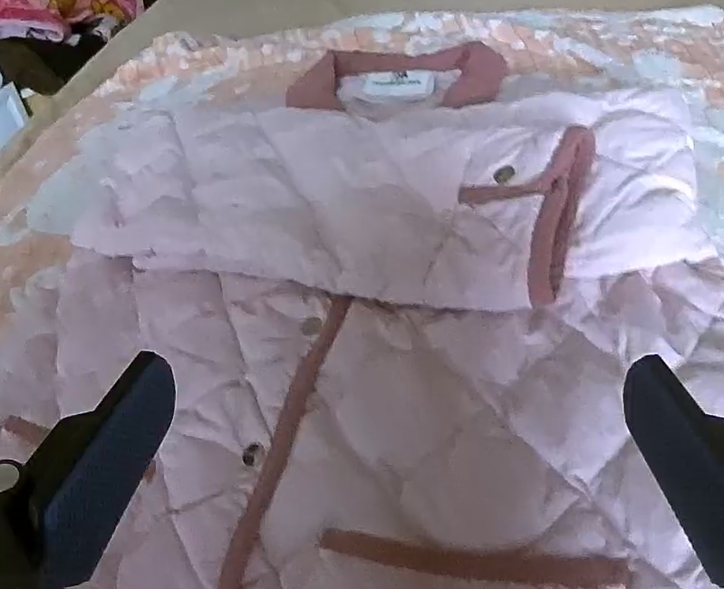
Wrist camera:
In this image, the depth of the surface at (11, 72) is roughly 141cm.
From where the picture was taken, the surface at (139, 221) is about 43cm away.
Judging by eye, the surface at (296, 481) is 28cm from the camera.
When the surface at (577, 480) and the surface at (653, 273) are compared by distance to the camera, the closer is the surface at (577, 480).
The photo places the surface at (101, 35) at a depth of 172cm.
